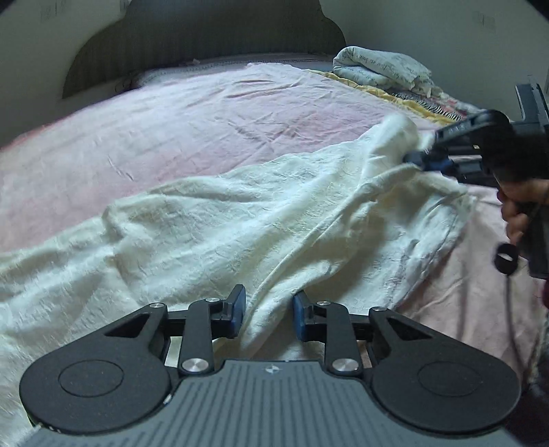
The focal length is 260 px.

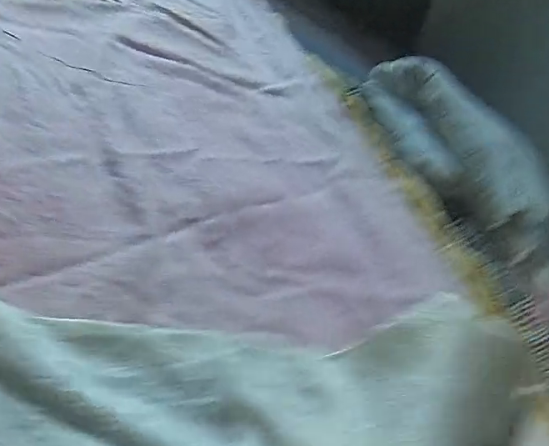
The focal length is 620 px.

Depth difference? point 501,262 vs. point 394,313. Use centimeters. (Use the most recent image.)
52.5
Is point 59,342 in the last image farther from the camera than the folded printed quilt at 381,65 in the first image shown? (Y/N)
N
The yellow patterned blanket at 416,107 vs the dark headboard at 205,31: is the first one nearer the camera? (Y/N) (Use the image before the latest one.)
Y
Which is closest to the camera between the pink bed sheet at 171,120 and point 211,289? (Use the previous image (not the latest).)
point 211,289
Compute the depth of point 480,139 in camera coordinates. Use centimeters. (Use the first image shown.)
17.9
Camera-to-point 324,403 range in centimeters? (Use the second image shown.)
33.0
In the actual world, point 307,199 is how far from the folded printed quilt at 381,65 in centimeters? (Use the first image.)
92.2
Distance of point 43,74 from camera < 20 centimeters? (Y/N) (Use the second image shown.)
N
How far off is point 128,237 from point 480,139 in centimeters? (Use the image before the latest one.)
33.2
